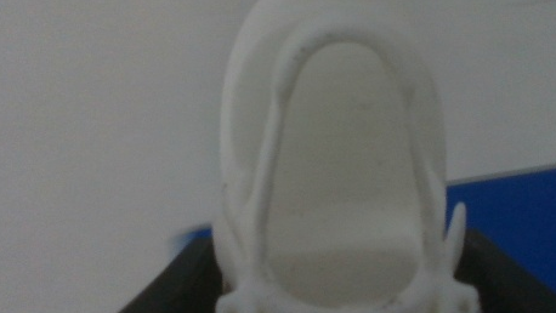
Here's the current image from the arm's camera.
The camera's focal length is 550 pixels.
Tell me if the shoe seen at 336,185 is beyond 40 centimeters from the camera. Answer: No
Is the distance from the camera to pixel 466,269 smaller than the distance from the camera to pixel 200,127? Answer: Yes
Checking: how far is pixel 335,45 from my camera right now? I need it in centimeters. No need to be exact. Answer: Close to 17 centimeters.
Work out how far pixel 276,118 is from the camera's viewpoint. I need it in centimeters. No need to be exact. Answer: About 18 centimeters.
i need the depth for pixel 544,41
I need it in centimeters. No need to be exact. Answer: Roughly 17 centimeters from the viewpoint.
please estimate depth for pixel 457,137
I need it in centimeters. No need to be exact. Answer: Somewhere near 18 centimeters.
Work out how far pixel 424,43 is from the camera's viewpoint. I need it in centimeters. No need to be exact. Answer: Around 18 centimeters.
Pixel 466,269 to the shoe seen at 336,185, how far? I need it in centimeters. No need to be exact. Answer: The distance is about 8 centimeters.
